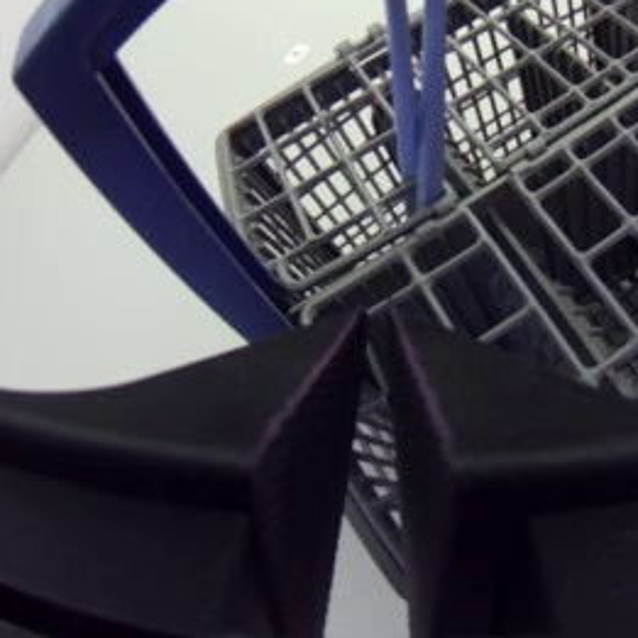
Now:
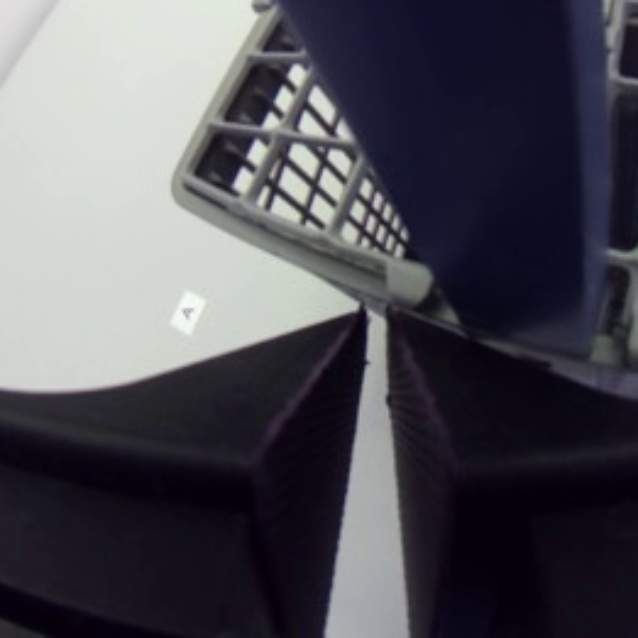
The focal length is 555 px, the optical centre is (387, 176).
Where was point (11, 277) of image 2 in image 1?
[45, 297]
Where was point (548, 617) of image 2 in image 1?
on the gripper
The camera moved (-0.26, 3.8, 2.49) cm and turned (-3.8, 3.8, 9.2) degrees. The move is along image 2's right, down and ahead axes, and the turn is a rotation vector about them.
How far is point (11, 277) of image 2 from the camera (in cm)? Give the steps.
In image 1: (45, 297)
Lens distortion: too large to triangulate
Depth ≈ 30.1 cm
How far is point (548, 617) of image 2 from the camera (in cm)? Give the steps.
In image 1: it moves with the camera, so can't triangulate
Depth ≈ 3.0 cm
